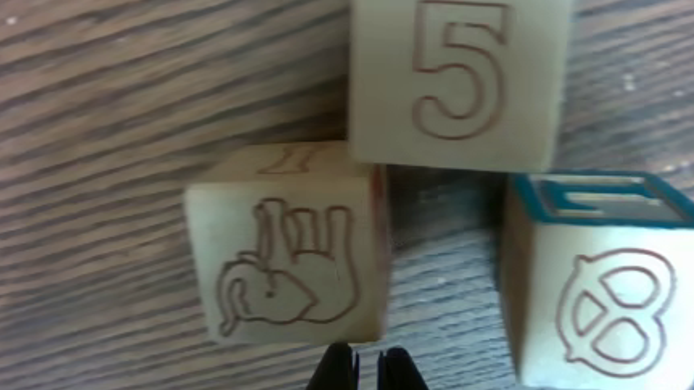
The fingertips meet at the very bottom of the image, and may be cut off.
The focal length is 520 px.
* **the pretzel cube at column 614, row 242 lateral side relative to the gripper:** Right
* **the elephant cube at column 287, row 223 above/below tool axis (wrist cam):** Up 30 millimeters
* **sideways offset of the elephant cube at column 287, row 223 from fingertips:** Left 15 millimeters
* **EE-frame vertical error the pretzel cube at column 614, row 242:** Up 30 millimeters
